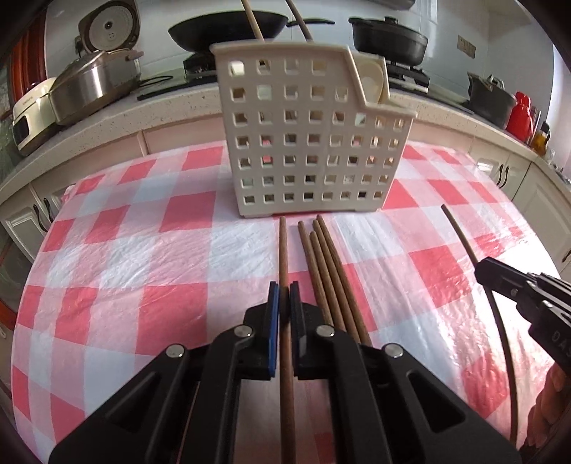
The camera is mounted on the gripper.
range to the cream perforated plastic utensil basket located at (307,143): 5.9 in
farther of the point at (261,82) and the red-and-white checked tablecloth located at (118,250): the red-and-white checked tablecloth located at (118,250)
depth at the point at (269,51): 3.9 in
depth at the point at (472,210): 8.9 in
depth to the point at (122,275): 6.1 in
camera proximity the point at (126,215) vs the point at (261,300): the point at (261,300)
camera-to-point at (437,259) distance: 6.7 in
